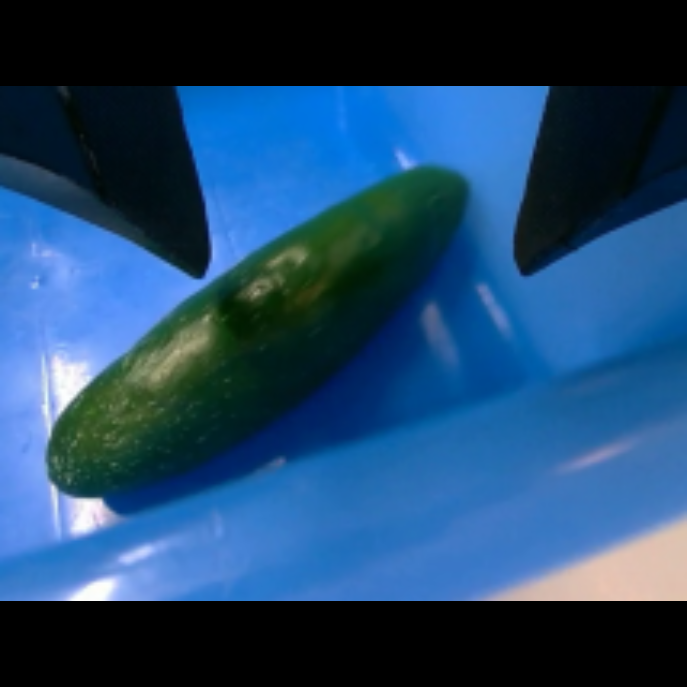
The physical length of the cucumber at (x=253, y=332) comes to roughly 0.160 m.
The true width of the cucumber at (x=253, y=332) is 0.045 m.
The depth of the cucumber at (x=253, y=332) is 0.147 m.
